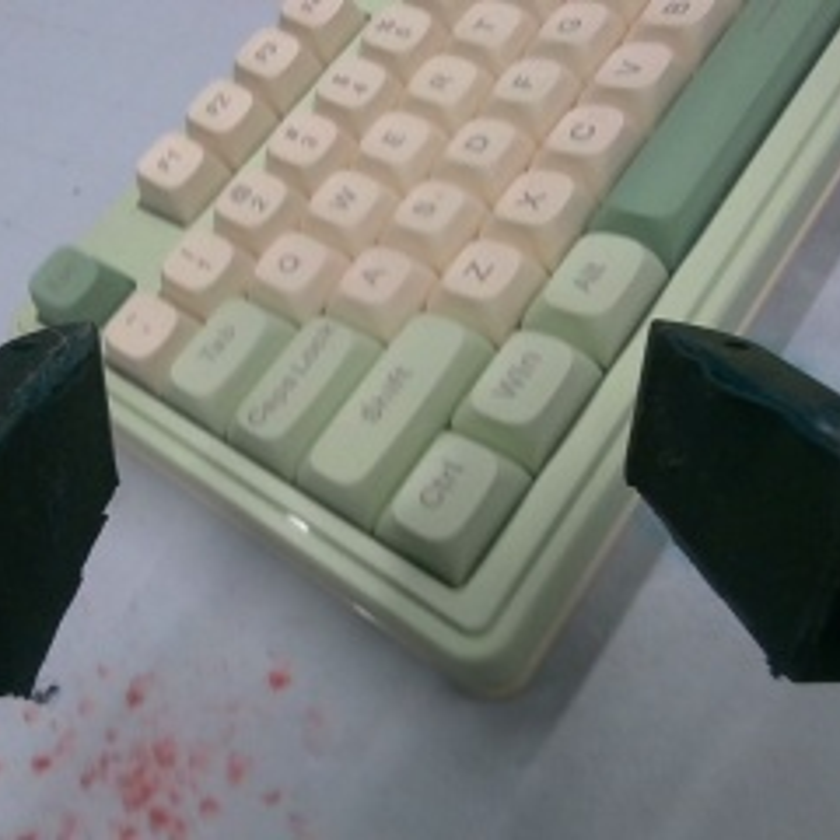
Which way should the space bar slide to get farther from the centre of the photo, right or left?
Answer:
right
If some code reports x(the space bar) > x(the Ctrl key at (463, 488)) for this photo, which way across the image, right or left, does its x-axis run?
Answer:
right
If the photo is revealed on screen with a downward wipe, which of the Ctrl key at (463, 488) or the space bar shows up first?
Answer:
the space bar
